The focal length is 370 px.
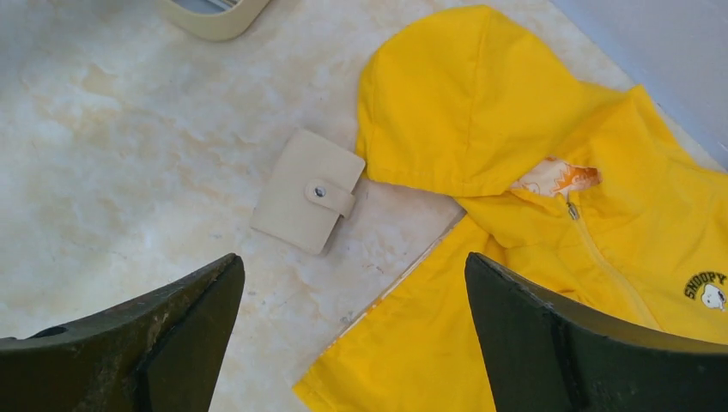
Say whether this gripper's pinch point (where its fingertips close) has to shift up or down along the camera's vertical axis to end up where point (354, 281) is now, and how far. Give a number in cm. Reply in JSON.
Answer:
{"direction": "down", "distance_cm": 4.7}

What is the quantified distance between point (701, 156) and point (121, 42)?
66.0 centimetres

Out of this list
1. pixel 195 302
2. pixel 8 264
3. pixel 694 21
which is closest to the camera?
pixel 195 302

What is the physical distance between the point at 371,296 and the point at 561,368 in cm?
27.1

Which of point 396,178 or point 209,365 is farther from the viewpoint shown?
point 396,178

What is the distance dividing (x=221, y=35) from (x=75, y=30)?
14.3cm

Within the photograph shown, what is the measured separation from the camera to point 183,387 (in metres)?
0.097

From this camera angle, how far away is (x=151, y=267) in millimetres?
322

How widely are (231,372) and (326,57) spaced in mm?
318

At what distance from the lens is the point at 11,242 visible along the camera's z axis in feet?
1.021

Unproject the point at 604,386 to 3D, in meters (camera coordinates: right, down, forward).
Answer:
(0.043, 0.032, 0.065)

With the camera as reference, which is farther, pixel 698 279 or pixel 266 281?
pixel 698 279

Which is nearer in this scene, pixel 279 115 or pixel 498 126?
pixel 498 126

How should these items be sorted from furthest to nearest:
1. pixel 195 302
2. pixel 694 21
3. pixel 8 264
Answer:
pixel 694 21, pixel 8 264, pixel 195 302

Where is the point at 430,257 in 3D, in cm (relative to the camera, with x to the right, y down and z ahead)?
(6.2, 4.6, 35.0)

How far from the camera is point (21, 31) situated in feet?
1.155

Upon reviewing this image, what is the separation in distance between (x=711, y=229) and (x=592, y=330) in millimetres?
460

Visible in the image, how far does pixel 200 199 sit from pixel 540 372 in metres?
0.321

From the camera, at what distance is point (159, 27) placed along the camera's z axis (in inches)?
14.66

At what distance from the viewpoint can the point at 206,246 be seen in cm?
33.2

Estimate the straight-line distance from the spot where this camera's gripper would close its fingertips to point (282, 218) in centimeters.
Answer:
18.7

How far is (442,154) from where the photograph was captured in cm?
33.7

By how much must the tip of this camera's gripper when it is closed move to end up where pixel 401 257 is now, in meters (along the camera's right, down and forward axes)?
(0.039, 0.027, 0.206)

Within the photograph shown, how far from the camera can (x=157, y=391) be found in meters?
0.084

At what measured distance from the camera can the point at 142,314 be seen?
3.23 inches

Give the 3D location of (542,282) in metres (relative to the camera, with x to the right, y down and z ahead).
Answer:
(0.154, 0.064, 0.321)

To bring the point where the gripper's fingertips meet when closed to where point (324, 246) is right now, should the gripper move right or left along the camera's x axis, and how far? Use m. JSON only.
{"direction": "left", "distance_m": 0.032}
